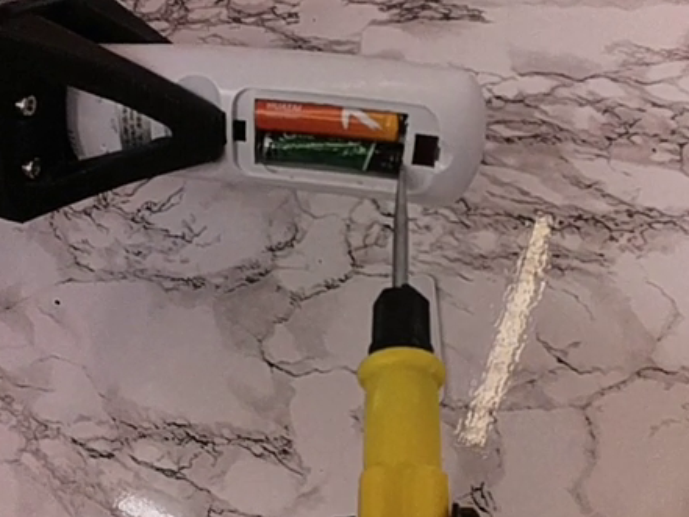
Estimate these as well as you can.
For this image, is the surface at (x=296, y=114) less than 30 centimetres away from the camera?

Yes.

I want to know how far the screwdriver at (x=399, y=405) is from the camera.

Close to 10 centimetres.

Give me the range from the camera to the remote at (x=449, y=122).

Estimated at 15 centimetres.

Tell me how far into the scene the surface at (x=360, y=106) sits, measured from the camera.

About 15 centimetres from the camera.

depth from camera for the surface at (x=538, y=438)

Around 21 centimetres.

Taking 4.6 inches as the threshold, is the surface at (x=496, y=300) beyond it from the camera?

Yes.

